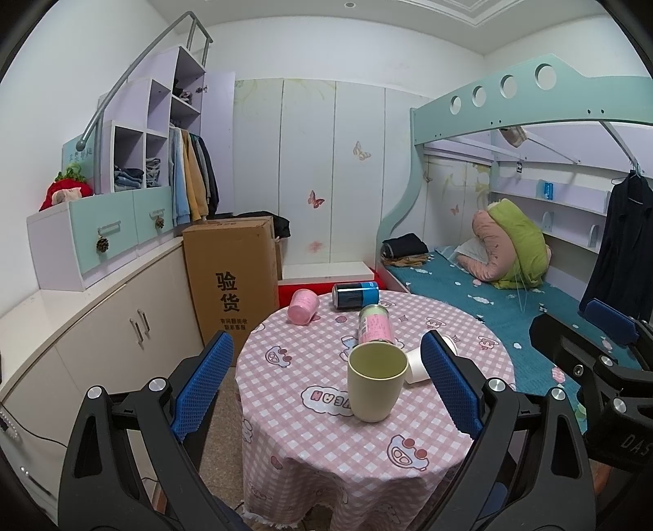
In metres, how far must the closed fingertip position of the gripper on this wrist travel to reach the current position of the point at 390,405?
0.240

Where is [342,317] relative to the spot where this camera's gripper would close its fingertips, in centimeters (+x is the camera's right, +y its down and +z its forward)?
(3.7, 9.7, 47.3)

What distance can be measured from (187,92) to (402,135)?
5.382 feet

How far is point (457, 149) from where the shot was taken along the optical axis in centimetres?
177.4

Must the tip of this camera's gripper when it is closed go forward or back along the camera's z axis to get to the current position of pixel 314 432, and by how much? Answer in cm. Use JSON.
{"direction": "forward", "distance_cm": 16.0}

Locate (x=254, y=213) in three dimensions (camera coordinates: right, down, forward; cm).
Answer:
(-53.0, -36.0, 173.6)

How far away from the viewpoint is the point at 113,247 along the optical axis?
68.0cm

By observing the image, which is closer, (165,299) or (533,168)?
(165,299)

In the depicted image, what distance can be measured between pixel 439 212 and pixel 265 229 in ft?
4.988

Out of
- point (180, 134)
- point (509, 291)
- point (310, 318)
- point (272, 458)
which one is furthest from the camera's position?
point (509, 291)

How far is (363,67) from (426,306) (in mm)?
1904

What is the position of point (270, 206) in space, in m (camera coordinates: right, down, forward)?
(-0.422, -0.420, 1.794)

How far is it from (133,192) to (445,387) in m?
1.162

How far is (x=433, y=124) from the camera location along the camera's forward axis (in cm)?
142.0

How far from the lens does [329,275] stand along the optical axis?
1.714 meters

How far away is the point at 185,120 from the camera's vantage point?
1.402m

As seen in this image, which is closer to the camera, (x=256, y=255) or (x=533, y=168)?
(x=256, y=255)

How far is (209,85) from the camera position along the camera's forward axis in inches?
53.08

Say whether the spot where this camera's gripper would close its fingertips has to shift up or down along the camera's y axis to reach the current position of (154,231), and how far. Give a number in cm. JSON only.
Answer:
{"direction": "up", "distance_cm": 18.5}

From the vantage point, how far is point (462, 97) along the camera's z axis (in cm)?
103.9

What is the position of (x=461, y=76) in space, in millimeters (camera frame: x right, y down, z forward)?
(1262, -1758, 1609)

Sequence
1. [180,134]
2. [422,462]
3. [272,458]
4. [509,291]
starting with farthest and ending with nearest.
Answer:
[509,291]
[180,134]
[272,458]
[422,462]

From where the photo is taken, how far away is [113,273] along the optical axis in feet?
2.214

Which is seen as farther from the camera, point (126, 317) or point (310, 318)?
point (126, 317)

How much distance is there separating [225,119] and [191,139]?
369 millimetres

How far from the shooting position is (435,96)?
1.668 metres

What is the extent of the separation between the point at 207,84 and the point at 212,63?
27.1 cm
